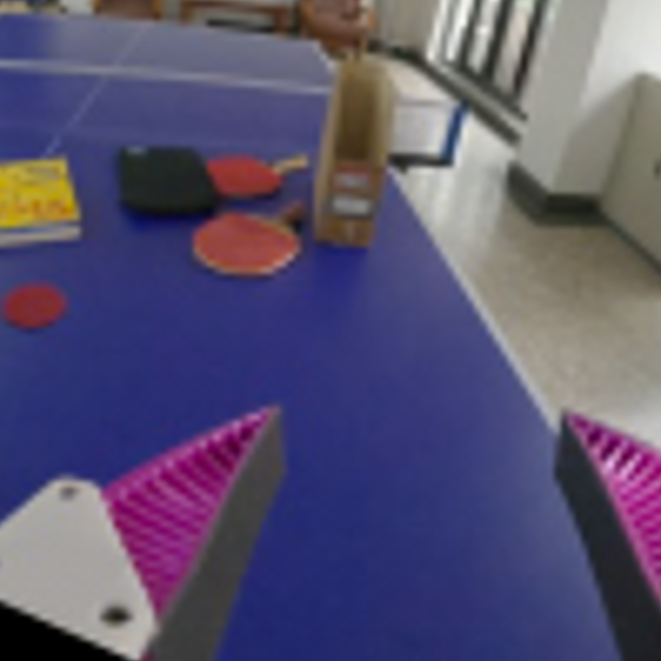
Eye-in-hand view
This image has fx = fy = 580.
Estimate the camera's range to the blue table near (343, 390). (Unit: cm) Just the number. 68
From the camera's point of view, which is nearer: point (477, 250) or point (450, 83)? point (477, 250)
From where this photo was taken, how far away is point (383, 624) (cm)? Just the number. 45
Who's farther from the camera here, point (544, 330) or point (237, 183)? point (544, 330)
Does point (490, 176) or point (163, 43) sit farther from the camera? point (490, 176)
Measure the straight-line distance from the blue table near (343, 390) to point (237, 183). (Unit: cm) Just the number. 53
